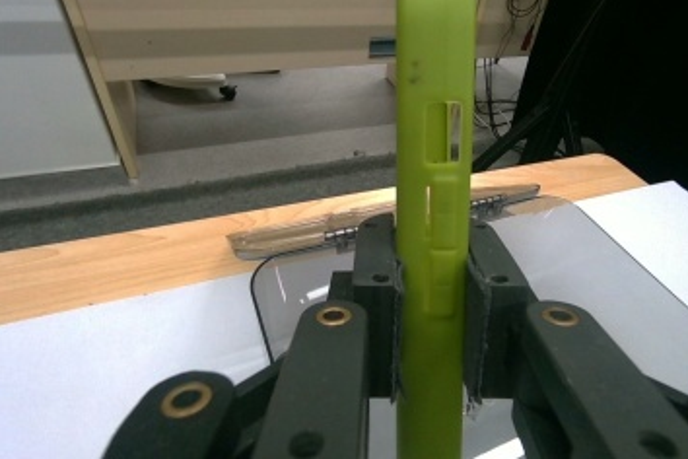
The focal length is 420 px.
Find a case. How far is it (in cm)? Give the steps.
Location: (436, 187)
Edge pixels: (395, 225), (469, 225)
Apparent size = 469 - 395 = 74 px
True size ≈ 1.5 cm
Distance = focal length · true size / apparent size = 420 · 1.5 / 74 = 8.5 cm
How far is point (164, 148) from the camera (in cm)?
148.2
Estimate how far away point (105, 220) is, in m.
1.209
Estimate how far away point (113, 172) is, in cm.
132.1
